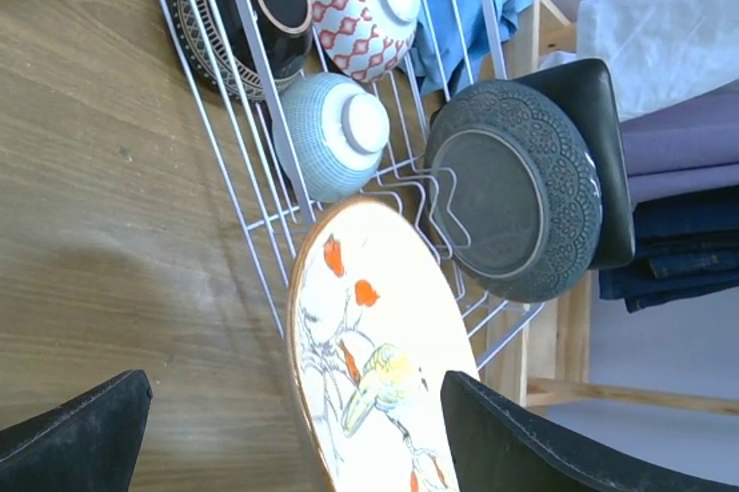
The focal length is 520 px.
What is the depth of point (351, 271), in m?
0.241
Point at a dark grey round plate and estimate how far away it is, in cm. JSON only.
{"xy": [512, 195], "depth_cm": 45.8}
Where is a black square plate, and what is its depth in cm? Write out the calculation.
Location: (586, 116)
Endpoints: (557, 66), (633, 250)
Span in pixels = √((633 − 557)² + (250 − 66)²) = 199 px
Physical span ≈ 17.5 cm
Distance = focal length × physical span / span in pixels = 520 × 17.5 / 199 = 45.7 cm
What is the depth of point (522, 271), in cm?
48.3
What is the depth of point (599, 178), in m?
0.449
